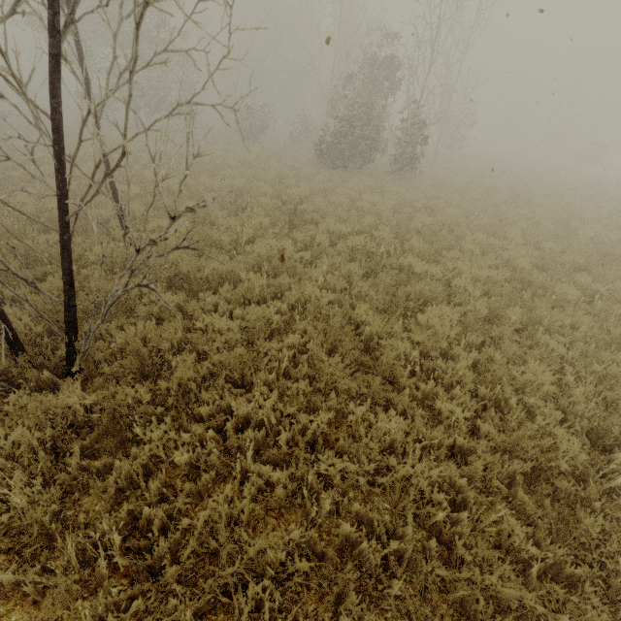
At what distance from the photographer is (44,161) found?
12.9m

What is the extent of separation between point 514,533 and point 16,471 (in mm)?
4620

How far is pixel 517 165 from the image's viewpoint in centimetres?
2786

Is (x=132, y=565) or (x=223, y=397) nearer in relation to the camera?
(x=132, y=565)

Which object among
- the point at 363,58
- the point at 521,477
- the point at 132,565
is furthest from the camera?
the point at 363,58

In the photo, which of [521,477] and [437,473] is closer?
[437,473]

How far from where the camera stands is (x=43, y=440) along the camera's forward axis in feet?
10.4

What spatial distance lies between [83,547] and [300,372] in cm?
277

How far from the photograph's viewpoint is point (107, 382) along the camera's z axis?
4188 mm

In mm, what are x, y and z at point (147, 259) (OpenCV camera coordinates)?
(-1873, -584, 3557)

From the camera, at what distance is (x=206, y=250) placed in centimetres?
718

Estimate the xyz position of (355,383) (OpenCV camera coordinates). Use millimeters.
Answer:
(577, 936, 3969)

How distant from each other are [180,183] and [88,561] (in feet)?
11.9

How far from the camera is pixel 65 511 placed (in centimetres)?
292

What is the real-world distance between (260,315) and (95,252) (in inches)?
155

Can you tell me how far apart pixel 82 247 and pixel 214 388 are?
4.82m

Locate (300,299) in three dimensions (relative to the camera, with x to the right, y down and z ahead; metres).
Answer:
(-0.20, -0.21, 5.97)

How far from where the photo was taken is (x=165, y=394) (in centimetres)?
379

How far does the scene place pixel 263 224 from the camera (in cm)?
880

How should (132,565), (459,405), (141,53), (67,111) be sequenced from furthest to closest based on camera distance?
(67,111) → (141,53) → (459,405) → (132,565)

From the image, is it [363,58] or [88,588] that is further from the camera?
[363,58]

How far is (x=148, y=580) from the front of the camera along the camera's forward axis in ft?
8.32
